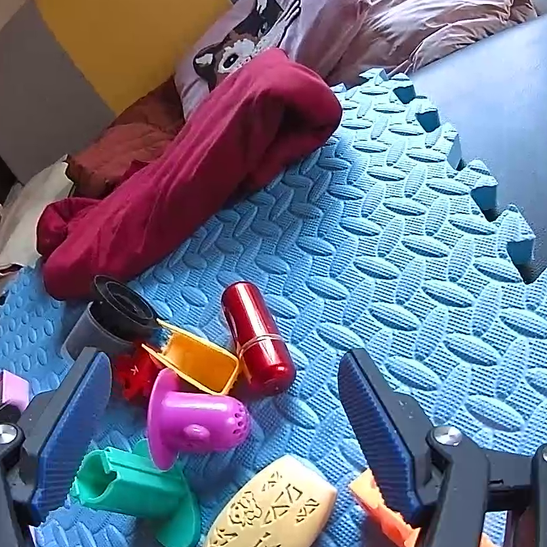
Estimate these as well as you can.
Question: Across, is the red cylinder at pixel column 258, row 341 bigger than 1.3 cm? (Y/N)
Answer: Y.

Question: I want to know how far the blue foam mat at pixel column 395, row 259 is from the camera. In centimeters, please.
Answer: 21.9 cm.

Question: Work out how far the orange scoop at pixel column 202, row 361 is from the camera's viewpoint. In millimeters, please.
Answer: 230 mm.

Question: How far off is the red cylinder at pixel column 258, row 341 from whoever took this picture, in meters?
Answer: 0.208 m.

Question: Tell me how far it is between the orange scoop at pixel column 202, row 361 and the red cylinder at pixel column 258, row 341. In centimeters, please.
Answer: 4.1 cm.

